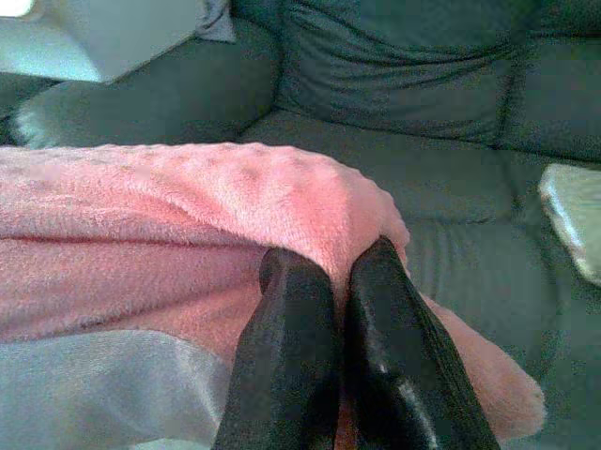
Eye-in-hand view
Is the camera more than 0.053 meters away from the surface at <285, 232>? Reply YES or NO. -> YES
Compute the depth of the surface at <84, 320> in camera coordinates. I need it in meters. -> 0.092 meters
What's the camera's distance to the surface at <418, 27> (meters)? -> 0.686 meters
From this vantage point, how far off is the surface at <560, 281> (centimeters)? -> 47.2 centimeters
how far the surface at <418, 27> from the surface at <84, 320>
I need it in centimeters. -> 75.0 centimeters
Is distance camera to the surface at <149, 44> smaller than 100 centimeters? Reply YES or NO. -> YES
